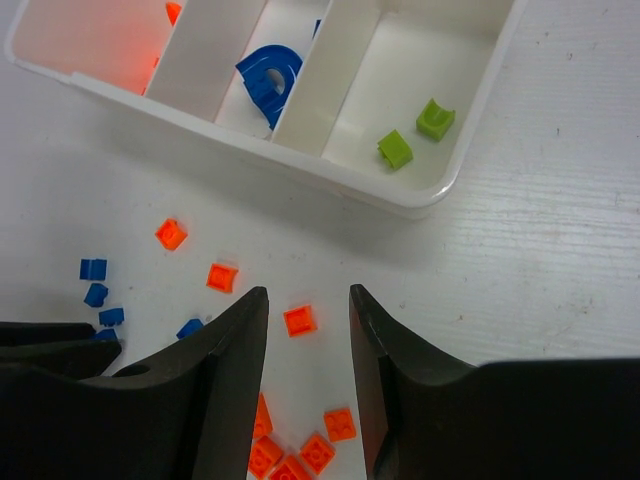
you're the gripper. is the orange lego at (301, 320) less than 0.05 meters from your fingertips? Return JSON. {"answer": false}
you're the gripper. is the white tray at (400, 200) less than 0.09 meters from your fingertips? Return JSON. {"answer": true}
